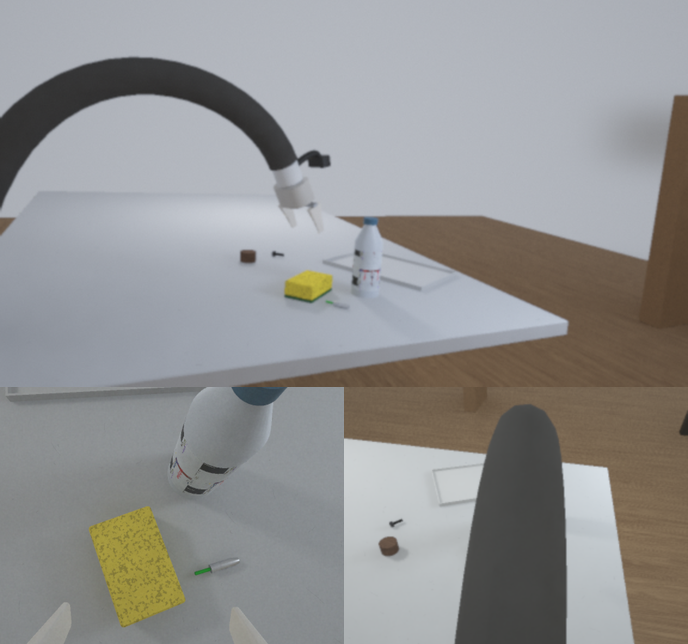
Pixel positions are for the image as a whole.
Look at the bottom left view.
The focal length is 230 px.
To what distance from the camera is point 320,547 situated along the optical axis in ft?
0.952

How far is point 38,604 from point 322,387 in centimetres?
44.1

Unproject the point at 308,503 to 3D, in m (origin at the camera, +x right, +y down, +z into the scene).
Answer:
(0.163, -0.014, 0.298)

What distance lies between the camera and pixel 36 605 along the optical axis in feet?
0.761

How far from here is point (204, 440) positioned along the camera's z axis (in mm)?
160

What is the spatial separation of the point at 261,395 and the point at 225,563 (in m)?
0.178

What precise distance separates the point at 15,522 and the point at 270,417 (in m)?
0.258

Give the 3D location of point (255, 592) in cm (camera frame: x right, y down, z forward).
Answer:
(9.0, 8.4, 26.9)

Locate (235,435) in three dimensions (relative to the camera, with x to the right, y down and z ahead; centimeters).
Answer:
(4.0, -5.0, 15.0)

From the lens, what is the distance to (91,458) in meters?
0.267

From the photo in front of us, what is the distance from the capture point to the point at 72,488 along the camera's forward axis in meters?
0.258

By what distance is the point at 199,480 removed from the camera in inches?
8.43

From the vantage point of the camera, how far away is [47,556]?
241 millimetres

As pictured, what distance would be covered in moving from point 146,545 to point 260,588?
0.139 metres

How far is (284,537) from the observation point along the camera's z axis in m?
0.286

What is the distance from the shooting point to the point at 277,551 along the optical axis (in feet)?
0.922
